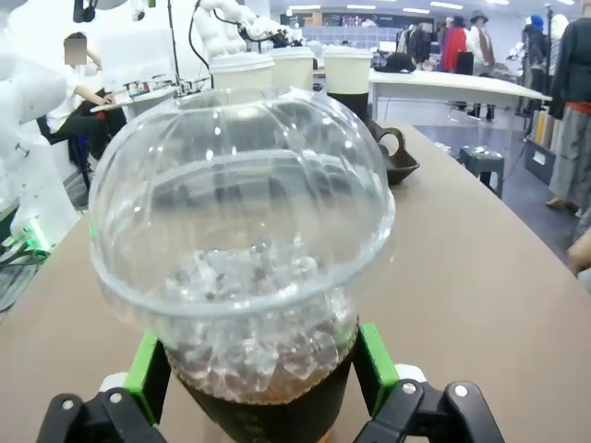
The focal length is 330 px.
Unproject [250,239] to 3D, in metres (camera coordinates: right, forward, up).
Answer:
(-0.010, 0.070, -0.002)

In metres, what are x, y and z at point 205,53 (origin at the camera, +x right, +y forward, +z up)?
(-0.603, 1.958, 1.176)

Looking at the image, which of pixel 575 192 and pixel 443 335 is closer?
pixel 443 335

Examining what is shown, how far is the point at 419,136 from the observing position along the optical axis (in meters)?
0.64

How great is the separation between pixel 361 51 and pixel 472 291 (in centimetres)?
43.5

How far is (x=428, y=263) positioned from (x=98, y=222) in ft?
0.92

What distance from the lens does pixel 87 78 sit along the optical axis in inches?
81.23

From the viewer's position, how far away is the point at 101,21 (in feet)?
5.85

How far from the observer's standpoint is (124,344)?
0.758ft

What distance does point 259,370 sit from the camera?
81mm

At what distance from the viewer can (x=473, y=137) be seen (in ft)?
11.48

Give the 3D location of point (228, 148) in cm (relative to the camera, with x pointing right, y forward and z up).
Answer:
(-1.4, 6.9, 1.8)

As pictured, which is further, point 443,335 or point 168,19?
point 168,19

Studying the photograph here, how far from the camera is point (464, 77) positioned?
6.115 ft

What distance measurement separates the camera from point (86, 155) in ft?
8.79

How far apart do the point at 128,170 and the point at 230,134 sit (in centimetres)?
2.7

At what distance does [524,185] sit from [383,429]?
3109 millimetres

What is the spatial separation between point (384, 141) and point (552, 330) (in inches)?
17.60

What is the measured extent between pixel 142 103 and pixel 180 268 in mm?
2427

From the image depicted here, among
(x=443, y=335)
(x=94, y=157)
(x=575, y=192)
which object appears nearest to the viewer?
(x=443, y=335)

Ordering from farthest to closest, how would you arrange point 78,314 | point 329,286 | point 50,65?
point 50,65, point 78,314, point 329,286

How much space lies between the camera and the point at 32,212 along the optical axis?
1.800 ft

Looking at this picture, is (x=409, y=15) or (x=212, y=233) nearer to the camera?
(x=212, y=233)
